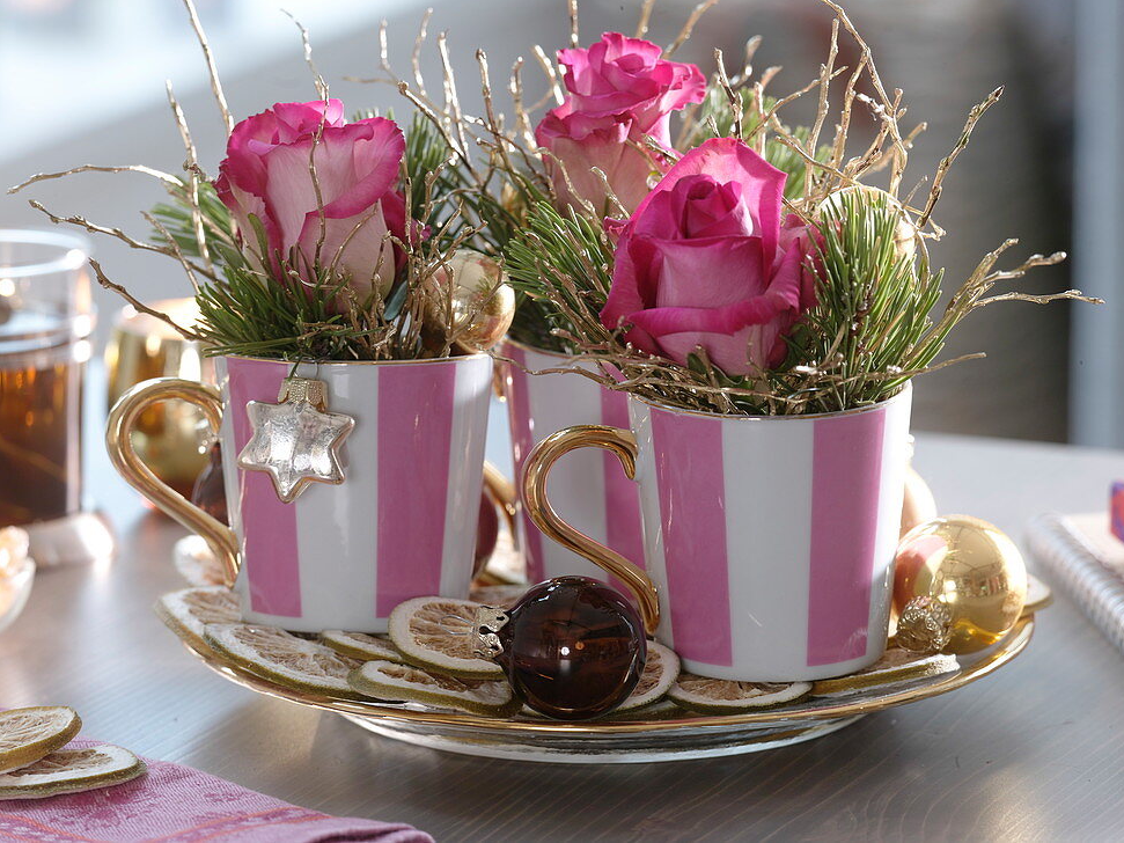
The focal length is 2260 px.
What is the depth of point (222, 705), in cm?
65.9
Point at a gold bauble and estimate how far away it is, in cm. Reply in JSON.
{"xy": [957, 585], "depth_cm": 63.1}
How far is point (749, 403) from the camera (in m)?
0.591
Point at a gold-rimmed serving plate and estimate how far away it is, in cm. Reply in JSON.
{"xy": [630, 728], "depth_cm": 58.6}
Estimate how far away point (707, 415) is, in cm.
59.0
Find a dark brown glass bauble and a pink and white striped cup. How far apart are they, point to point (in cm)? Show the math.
Dark brown glass bauble: pixel (572, 647), depth ~ 58.4 cm
Pink and white striped cup: pixel (754, 533), depth ~ 59.7 cm
Gap in the image plane ~ 5.6 cm
Depth gap = 59.7 - 58.4 = 1.3 cm
Total distance = sqrt(gap in the image plane**2 + depth gap**2) = sqrt(5.6**2 + 1.3**2) = 5.7 cm
